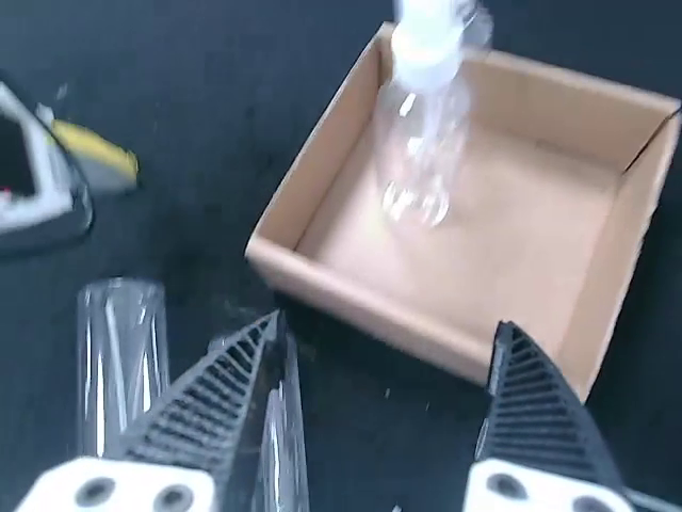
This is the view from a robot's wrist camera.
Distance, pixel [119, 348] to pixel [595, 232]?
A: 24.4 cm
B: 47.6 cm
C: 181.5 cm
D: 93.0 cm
A
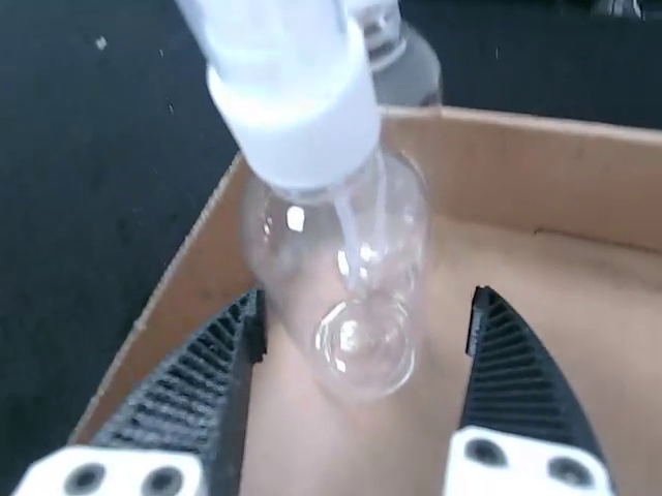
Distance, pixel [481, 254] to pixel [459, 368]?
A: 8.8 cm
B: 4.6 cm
B
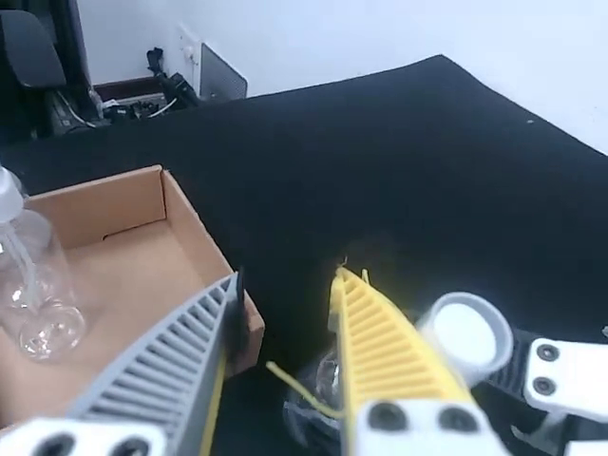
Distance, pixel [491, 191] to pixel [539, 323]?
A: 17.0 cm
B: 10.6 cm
A
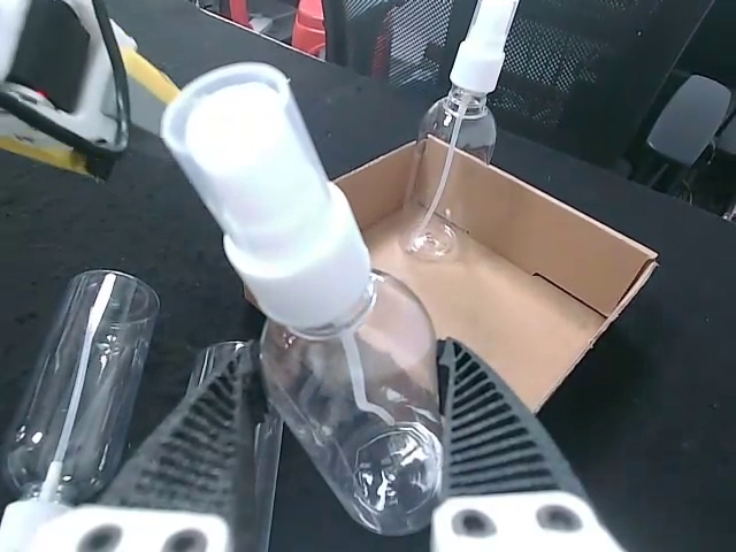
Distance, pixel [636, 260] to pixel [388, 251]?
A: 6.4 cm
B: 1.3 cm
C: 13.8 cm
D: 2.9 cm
C
